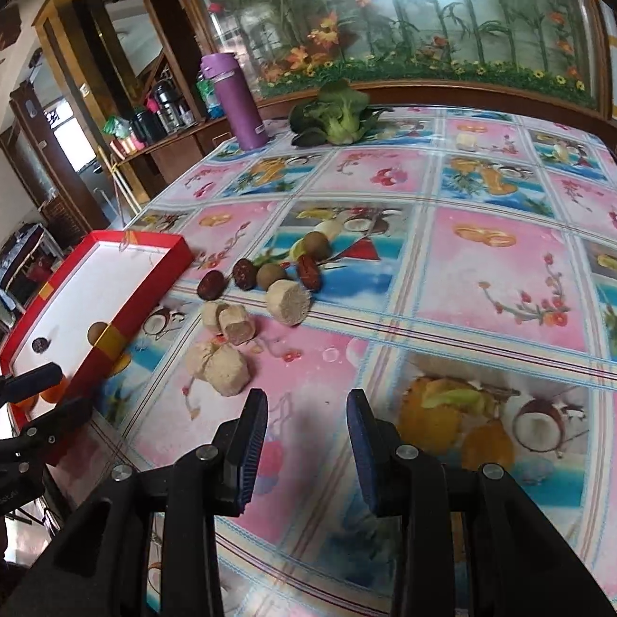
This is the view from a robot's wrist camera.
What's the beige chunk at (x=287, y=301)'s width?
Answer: 3 centimetres
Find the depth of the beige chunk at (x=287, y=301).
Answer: 18 centimetres
